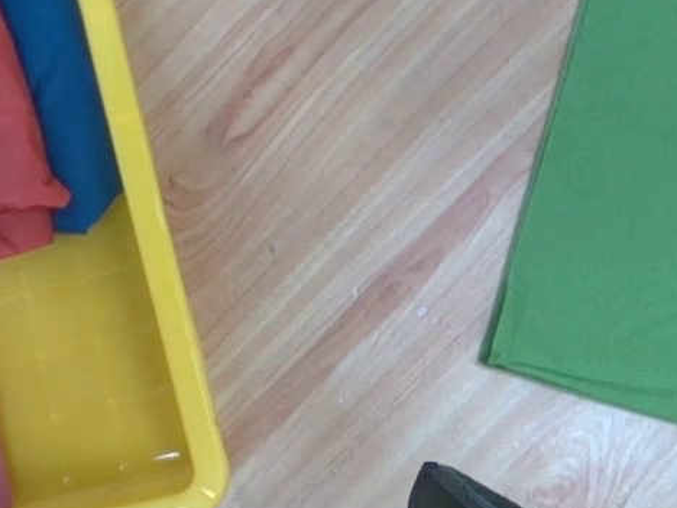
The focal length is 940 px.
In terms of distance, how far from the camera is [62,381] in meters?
0.380

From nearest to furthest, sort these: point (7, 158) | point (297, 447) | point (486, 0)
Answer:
point (7, 158) < point (297, 447) < point (486, 0)

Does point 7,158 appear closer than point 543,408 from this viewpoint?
Yes

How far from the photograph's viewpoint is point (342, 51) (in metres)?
0.404

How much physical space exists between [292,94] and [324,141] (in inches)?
0.93

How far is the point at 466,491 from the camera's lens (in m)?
0.131

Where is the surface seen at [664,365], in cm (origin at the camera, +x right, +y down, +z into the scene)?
(12.2, 4.4, 38.8)

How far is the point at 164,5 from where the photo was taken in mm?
405

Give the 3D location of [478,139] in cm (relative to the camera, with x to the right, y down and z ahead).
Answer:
(5.3, -4.4, 40.0)

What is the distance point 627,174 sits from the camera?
1.305ft

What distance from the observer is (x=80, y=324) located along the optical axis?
384 millimetres

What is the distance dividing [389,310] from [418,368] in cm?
2.6

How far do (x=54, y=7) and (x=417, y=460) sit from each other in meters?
0.231

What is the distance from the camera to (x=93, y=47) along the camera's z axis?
336mm

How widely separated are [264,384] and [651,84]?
0.190 meters

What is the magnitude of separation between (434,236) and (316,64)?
0.086 meters

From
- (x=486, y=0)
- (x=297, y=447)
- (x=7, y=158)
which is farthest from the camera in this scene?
(x=486, y=0)

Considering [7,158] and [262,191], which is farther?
[262,191]

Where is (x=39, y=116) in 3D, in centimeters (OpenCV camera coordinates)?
(-11.9, -5.5, 36.8)

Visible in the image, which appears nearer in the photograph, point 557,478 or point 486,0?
point 557,478

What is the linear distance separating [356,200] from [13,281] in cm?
14.7

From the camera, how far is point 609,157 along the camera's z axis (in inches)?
15.69

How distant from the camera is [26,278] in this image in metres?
0.386
